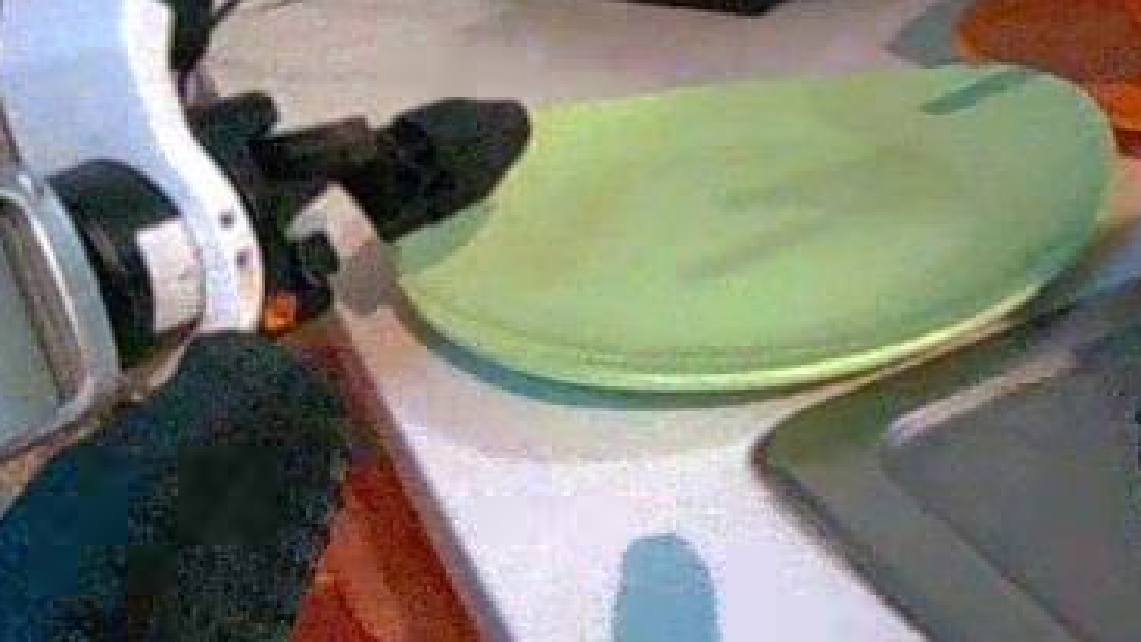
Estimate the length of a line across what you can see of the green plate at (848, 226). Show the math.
Real span ≈ 20.9 cm
Endpoints: (399, 267), (1101, 204)
Apparent span = √((1101 − 399)² + (267 − 204)²) = 705 px
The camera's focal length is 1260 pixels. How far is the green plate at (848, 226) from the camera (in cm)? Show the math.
Depth = focal length × real span ÷ apparent span = 1260 × 20.9 ÷ 705 = 37.4 cm
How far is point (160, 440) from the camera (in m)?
0.079
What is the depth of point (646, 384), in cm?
30.0
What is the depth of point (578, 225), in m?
0.408
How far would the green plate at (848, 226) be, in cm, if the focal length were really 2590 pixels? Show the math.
Depth = focal length × real span ÷ apparent span = 2590 × 20.9 ÷ 705 = 76.8 cm
